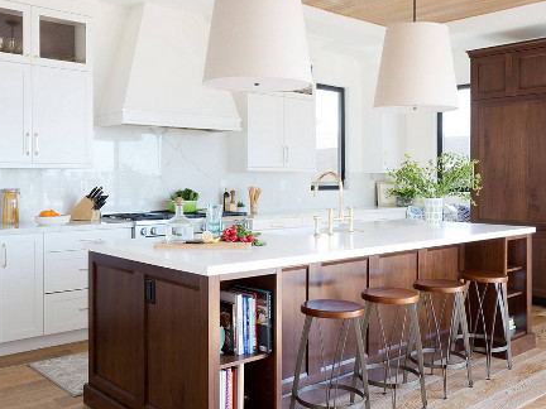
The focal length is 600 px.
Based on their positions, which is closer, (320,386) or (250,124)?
(320,386)

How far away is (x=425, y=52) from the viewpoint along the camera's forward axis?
3652mm

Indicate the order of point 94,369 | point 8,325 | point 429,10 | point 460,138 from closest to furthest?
point 94,369 < point 8,325 < point 429,10 < point 460,138

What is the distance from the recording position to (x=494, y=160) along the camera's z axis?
6093mm

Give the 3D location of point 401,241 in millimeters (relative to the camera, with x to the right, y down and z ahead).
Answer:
(740, 214, 3408)

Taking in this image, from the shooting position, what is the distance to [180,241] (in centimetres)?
317

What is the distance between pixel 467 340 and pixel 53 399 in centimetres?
246

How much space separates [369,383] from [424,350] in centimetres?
83

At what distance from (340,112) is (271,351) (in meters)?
5.13

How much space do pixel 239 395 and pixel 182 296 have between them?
0.52 metres

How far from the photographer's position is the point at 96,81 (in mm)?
5268

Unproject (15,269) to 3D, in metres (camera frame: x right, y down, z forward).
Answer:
(-1.81, 0.46, 4.28)

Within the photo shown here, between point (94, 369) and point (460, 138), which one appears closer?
point (94, 369)

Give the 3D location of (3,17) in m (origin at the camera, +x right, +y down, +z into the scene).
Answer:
(-1.98, -1.38, 4.42)

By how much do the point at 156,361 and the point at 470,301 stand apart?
8.28 feet

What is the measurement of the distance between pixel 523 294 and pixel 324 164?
11.0ft

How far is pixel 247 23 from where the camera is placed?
2680 mm

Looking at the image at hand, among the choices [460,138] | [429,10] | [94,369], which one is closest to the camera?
[94,369]

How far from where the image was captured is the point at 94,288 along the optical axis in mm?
3301

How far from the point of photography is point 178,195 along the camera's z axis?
5.71 m

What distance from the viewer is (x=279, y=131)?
6238 millimetres

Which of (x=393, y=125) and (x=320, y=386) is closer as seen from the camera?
(x=320, y=386)

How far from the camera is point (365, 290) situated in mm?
3213
